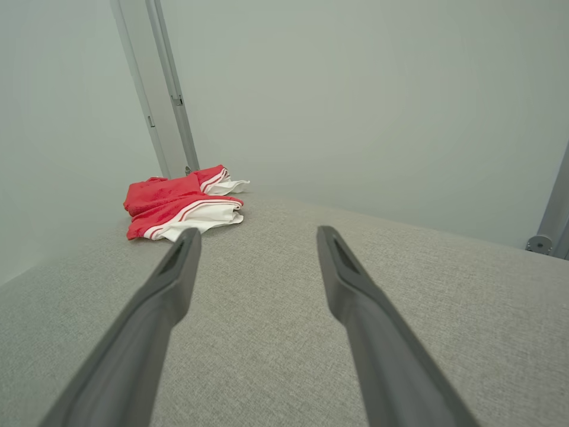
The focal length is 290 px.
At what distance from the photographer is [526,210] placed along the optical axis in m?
0.569

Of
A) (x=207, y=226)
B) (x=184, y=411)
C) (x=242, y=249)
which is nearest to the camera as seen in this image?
(x=184, y=411)

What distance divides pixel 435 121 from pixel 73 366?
2.190 ft

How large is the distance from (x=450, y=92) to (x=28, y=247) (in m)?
1.029

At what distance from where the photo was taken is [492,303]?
26.9 cm

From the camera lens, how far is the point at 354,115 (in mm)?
667

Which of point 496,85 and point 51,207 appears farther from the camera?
point 51,207

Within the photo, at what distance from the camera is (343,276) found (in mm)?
87

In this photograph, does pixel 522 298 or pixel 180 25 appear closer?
pixel 522 298

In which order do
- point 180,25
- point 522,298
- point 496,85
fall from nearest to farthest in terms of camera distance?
point 522,298 < point 496,85 < point 180,25

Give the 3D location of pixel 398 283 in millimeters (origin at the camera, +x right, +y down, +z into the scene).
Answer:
(109, 68, 296)

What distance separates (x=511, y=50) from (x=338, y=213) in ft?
1.228

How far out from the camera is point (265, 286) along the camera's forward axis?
303mm

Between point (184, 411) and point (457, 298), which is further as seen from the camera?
point (457, 298)

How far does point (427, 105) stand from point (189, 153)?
2.550 feet

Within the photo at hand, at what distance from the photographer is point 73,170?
0.742 m

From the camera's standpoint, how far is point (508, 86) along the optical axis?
1.655 feet

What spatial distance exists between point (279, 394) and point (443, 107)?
567mm

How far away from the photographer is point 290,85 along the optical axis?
0.718 m

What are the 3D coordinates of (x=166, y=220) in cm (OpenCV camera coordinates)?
(-17.7, 1.0, 42.3)

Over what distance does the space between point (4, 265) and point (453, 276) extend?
942mm

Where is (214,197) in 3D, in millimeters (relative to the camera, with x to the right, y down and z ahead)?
(-107, -24, 437)

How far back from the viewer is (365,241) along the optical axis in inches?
14.46
